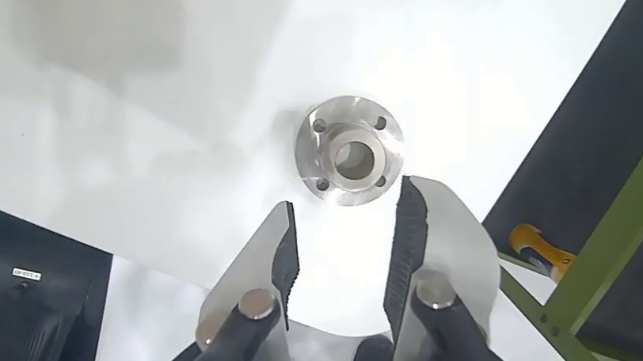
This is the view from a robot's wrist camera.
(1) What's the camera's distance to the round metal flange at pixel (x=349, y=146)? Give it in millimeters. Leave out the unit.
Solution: 189
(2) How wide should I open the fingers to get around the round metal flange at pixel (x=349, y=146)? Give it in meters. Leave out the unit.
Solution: 0.054
